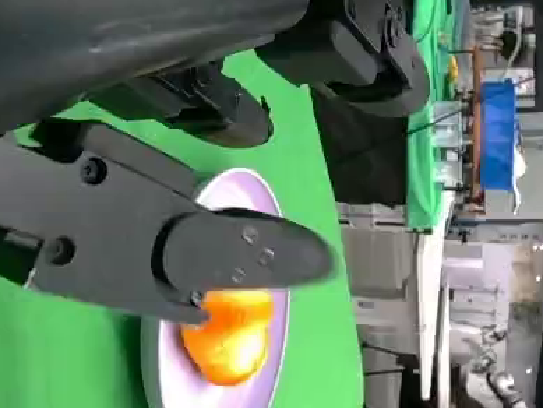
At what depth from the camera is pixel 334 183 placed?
1221 millimetres

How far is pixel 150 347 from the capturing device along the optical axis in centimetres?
29.3

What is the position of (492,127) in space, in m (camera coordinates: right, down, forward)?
(0.472, -0.164, 1.136)

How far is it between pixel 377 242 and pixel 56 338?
1.387 m

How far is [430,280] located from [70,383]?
1423 mm

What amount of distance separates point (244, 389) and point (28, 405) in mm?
213

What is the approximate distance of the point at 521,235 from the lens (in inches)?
245.22

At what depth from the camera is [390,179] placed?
46.10 inches

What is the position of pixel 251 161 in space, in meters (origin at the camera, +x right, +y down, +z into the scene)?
(-0.015, -0.036, 0.456)

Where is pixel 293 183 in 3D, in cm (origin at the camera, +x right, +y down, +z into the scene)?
(2.3, -2.1, 56.0)

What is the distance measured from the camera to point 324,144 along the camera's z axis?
1166 millimetres

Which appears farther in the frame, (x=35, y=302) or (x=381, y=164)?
(x=381, y=164)

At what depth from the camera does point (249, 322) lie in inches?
13.85

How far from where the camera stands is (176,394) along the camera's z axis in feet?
1.151

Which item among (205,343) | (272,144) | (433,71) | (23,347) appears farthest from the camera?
(433,71)

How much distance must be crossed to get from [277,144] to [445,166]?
76.5cm

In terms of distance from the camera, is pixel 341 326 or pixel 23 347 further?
pixel 341 326

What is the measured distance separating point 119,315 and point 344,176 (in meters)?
0.944

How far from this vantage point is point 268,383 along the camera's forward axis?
0.439 meters

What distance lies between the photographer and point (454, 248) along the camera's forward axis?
6564 mm

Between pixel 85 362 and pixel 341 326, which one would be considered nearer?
pixel 85 362

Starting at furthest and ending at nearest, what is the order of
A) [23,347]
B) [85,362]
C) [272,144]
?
[272,144] → [85,362] → [23,347]
